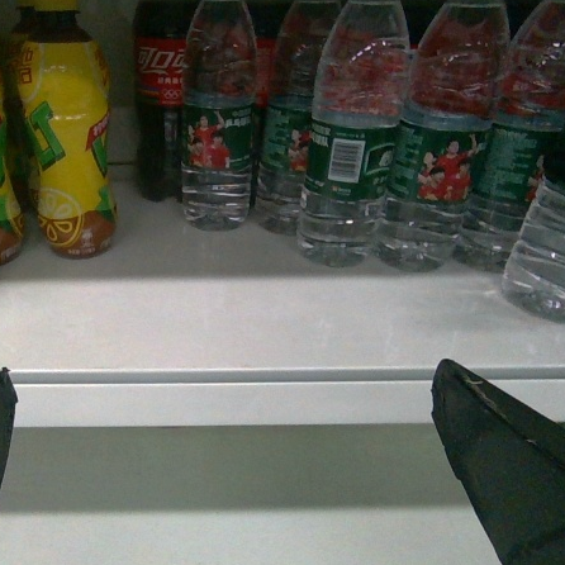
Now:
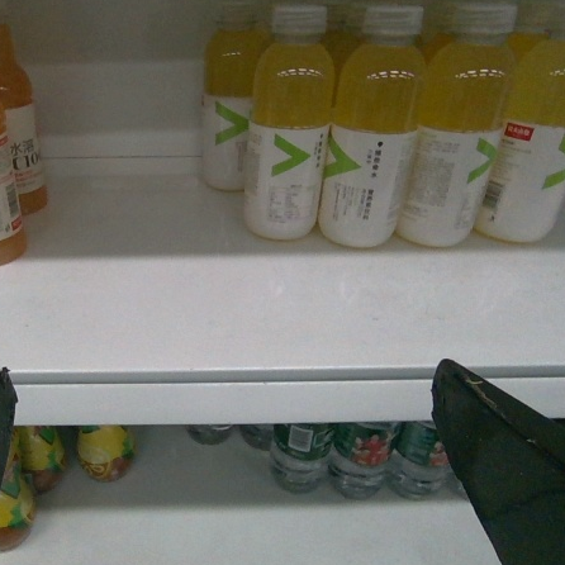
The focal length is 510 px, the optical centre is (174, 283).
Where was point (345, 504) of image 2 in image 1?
[402, 277]
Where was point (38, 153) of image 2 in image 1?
out of view
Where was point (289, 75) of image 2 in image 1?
out of view
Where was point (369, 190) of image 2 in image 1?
out of view
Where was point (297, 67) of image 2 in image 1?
out of view
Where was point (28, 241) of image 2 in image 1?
out of view
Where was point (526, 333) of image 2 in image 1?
out of view
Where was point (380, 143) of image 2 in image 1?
out of view
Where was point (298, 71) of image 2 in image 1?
out of view
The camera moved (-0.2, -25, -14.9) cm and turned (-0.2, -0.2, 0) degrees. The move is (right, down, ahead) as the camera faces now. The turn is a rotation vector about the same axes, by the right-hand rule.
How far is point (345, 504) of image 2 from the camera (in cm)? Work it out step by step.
In image 1: (402, 277)
Lens distortion: small
Without the rotation = (402, 277) rotated by (0.2, 0.2, 0) degrees = (404, 275)
Parallax in y = 275 − 504 = -229 px
Pixels from centre = 275 − 283 = -8 px
Depth = (focal length × move down − pixels from centre × move ahead) / parallax = (510 × (-25) − (-8) × (-14.9)) / (-229) = (-12750 − 119.2) / (-229) = -12869.2 / (-229) = 56.2 cm
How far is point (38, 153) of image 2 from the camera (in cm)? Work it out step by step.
In image 1: out of view, so can't triangulate
Estimated depth ≈ 49.8 cm
